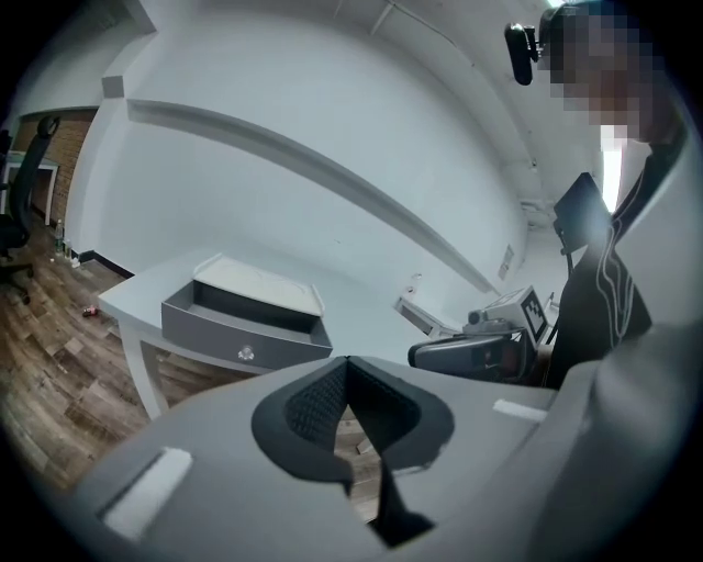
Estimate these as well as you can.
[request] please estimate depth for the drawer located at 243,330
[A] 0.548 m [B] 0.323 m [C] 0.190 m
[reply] [C]
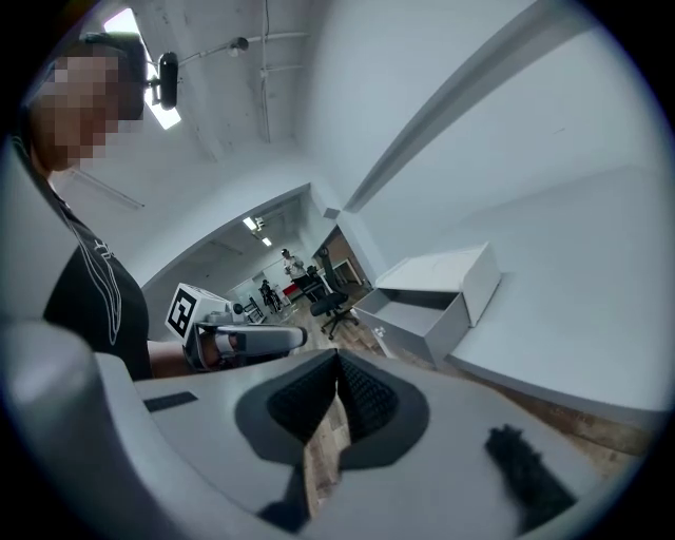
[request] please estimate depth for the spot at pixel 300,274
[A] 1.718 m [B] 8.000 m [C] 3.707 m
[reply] [C]
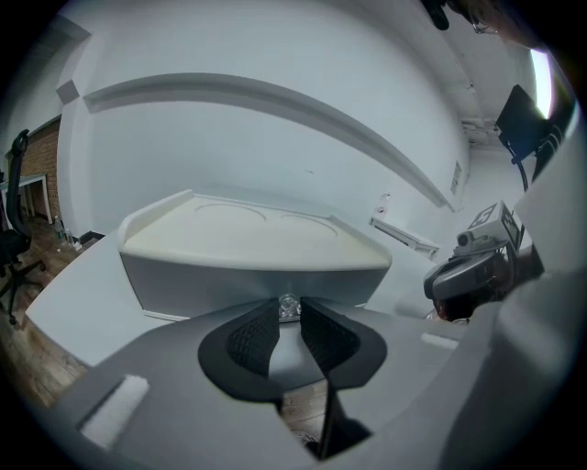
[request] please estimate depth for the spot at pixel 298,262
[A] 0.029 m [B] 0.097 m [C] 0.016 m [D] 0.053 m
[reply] [B]
